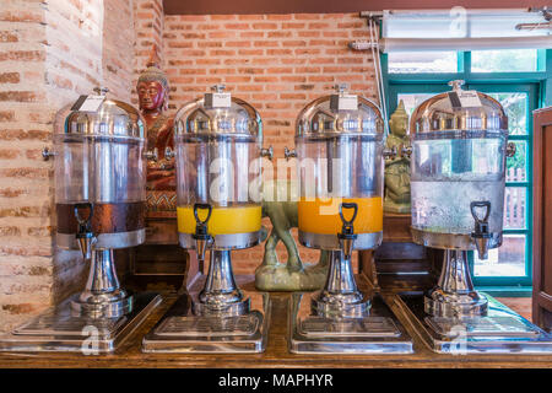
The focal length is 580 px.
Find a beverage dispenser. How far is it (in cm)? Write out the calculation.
Pixel: (342, 221)
Edge pixels: (337, 86), (345, 351)
Span in pixels = sqrt((345 - 337)^2 + (351 - 86)^2) = 265 px
Real span: about 59.7 cm
Depth = focal length * real span / span in pixels = 580 * 59.7 / 265 = 130.7 cm
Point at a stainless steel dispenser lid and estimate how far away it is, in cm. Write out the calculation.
Pixel: (458, 114)
Edge pixels: (411, 118), (504, 112)
Span in pixels = sqrt((504 - 411)^2 + (118 - 112)^2) = 93 px
Real span: about 20.6 cm
Depth = focal length * real span / span in pixels = 580 * 20.6 / 93 = 128.5 cm
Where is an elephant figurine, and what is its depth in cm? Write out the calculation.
Pixel: (282, 233)
Edge pixels: (275, 181), (295, 290)
Span in pixels = sqrt((295 - 275)^2 + (290 - 181)^2) = 111 px
Real span: about 28.9 cm
Depth = focal length * real span / span in pixels = 580 * 28.9 / 111 = 151.0 cm
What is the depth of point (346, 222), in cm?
123.3
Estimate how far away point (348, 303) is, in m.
1.31
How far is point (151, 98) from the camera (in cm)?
171.8
